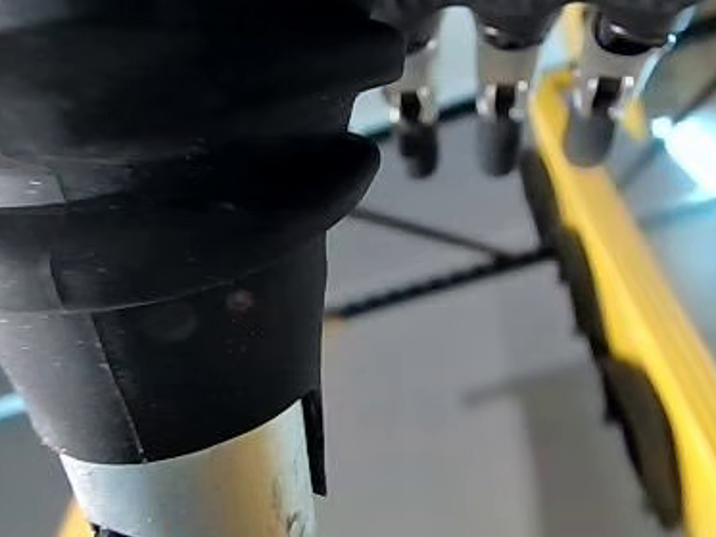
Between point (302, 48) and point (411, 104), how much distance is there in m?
0.121

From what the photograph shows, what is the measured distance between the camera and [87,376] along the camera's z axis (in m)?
0.065

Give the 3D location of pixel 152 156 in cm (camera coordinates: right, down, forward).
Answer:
(-1.8, -1.0, 5.4)

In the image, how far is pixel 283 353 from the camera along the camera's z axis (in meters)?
0.072

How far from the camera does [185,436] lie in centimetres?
7.2

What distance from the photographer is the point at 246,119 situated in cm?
5.6

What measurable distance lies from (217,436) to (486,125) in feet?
0.441

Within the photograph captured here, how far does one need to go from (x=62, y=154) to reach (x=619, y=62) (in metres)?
0.137

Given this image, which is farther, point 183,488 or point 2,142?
point 183,488

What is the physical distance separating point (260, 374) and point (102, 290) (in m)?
0.022

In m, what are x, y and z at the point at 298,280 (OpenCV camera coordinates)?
(-0.007, 0.001, 0.069)

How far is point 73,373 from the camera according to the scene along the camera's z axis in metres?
0.065

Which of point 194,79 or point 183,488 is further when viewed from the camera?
point 183,488

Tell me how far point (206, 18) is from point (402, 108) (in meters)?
0.127

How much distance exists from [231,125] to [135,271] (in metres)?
0.016

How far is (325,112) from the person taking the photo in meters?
0.063

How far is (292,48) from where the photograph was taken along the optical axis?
57 mm

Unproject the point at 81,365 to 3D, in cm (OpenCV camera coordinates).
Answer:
(-2.9, 1.0, 6.4)

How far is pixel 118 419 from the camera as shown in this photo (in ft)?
0.226

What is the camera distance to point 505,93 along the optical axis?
0.535 ft
